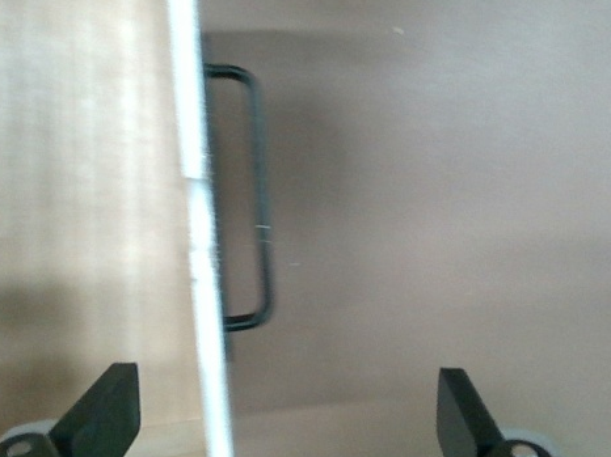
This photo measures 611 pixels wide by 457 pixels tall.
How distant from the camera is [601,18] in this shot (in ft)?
1.564

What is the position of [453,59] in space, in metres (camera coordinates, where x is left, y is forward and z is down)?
(-0.140, 0.469, -0.160)

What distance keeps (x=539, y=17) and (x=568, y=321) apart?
30.4 centimetres

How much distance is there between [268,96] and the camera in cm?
45.8

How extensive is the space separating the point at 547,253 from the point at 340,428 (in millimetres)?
269

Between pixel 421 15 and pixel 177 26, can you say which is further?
pixel 421 15

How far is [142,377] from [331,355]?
7.75 inches

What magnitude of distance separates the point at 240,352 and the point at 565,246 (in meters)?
0.338

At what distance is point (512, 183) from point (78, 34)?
0.394 meters

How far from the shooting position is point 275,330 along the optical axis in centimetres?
48.7

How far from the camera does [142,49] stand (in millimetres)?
326

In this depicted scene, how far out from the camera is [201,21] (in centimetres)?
44.5

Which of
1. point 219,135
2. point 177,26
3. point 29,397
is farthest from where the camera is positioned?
point 219,135

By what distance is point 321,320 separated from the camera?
0.489 meters

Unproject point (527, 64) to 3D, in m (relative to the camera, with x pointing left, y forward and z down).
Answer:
(-0.215, 0.476, -0.158)

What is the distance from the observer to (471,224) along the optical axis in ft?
1.610

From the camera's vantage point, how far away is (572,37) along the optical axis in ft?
1.563

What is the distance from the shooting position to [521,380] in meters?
0.516

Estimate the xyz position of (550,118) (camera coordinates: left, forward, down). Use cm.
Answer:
(-24.0, 48.5, -10.8)

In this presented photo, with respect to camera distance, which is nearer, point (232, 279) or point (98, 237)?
point (98, 237)

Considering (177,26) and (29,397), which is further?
(29,397)

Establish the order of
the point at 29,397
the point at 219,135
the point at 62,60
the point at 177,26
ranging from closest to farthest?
1. the point at 177,26
2. the point at 62,60
3. the point at 29,397
4. the point at 219,135

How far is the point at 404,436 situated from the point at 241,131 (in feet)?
1.110
